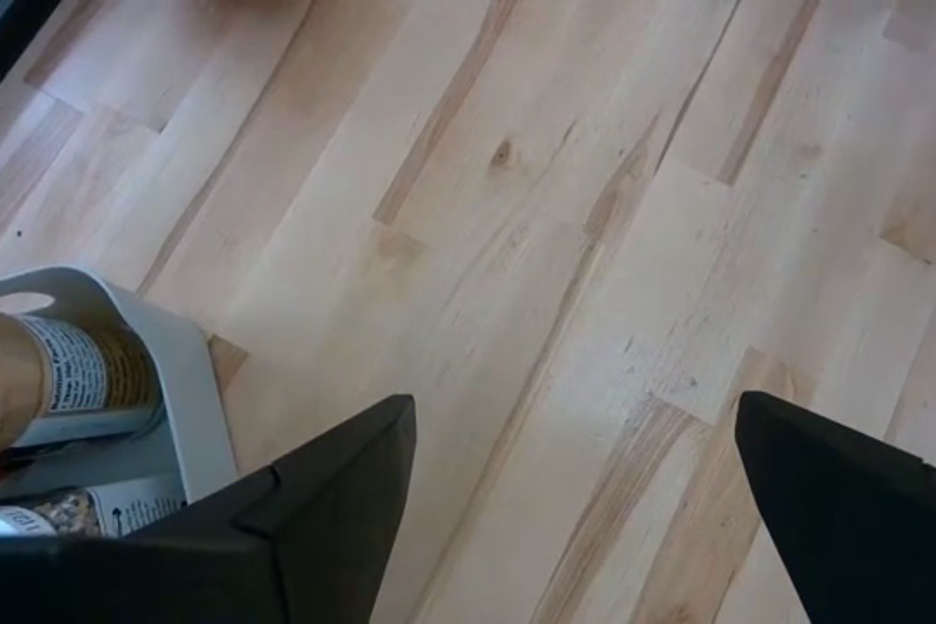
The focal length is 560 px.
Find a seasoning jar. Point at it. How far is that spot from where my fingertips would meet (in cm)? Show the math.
Where the fingertips would meet: at (578, 415), depth: about 11.0 cm
Seasoning jar: at (61, 375), depth: about 21.7 cm
Forward = object depth - fingertip depth = 21.7 - 11.0 = 10.7 cm
Right of the fingertips: about -19.2 cm
Down from the fingertips: about 0.4 cm
Distance = sqrt(forward^2 + right^2 + down^2) = sqrt(10.7^2 + (-19.2)^2 + 0.4^2) = 22.0 cm
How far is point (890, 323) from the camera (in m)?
0.314
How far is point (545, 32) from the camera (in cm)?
33.7
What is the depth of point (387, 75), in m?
0.330
